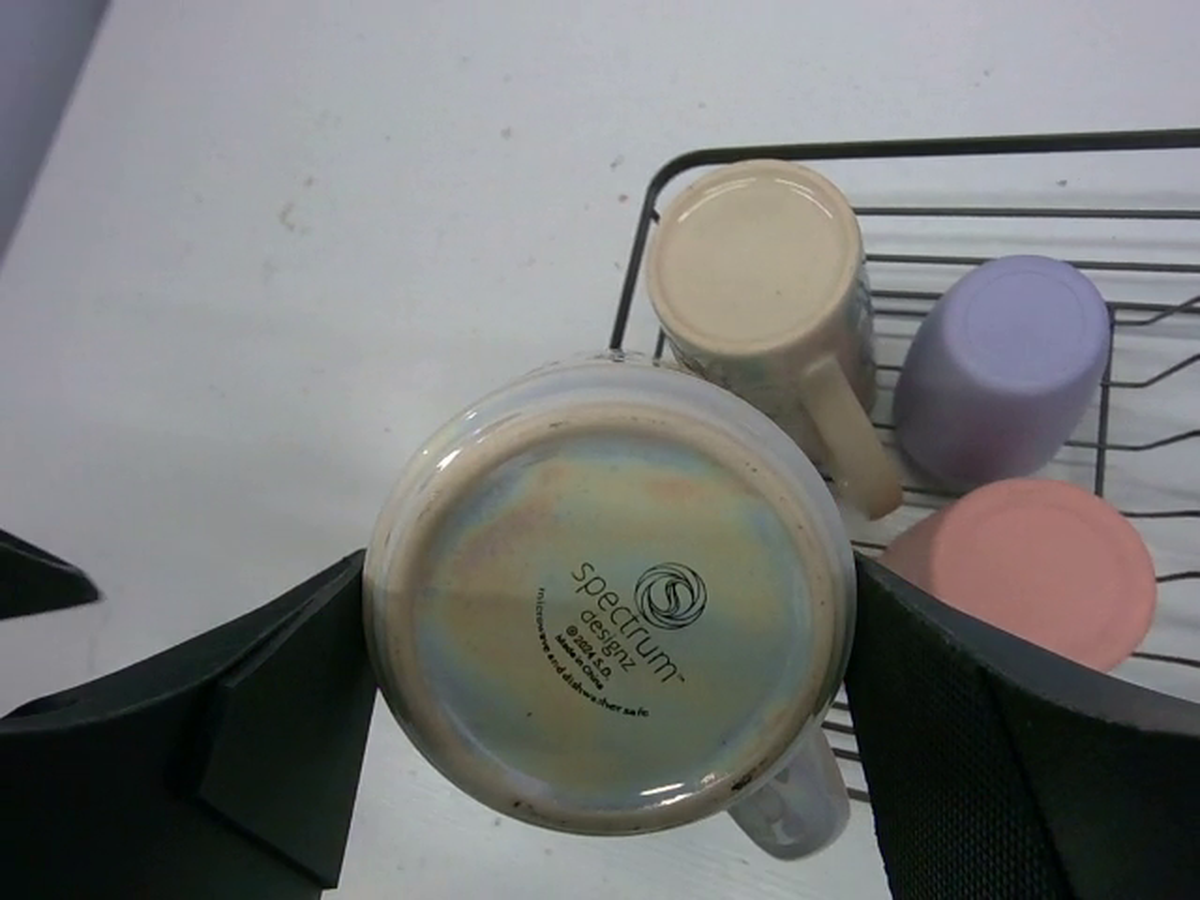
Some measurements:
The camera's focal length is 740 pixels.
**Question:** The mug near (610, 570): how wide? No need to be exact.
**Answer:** around 8 centimetres

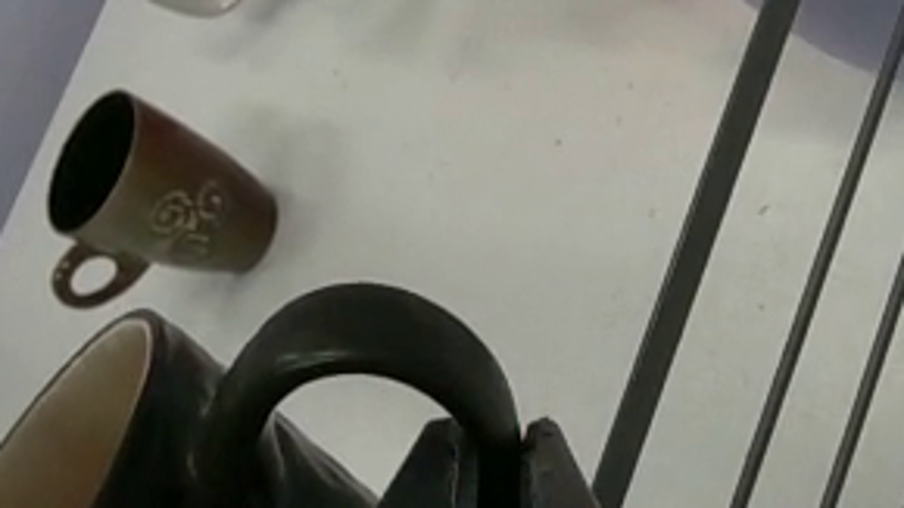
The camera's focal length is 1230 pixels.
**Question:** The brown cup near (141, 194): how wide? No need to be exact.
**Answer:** around 9 centimetres

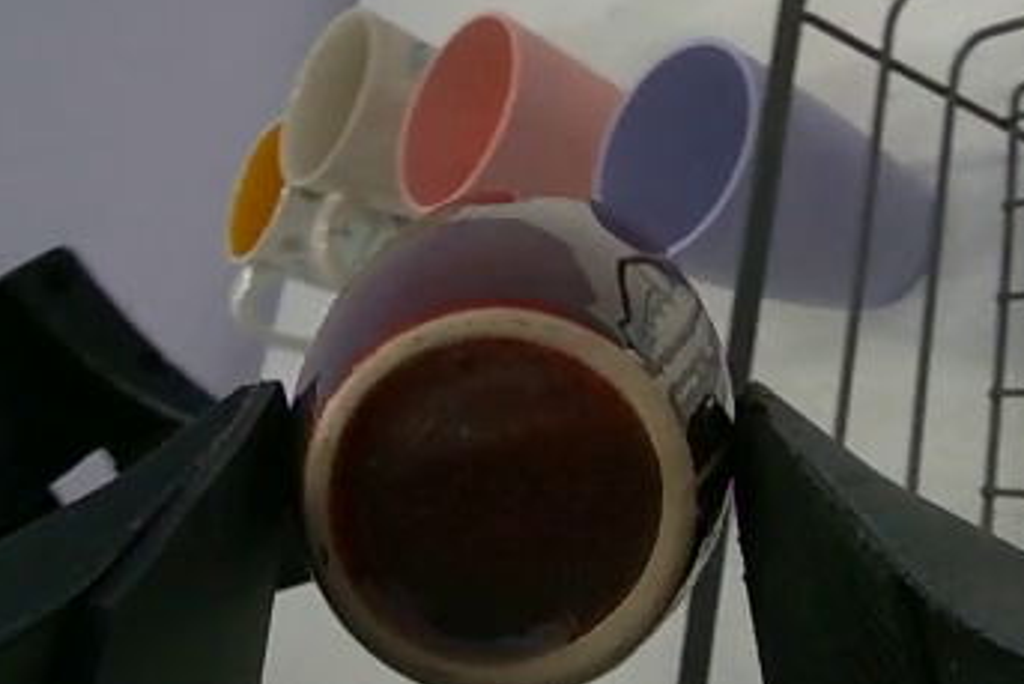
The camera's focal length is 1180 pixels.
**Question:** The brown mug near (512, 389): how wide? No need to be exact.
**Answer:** around 5 centimetres

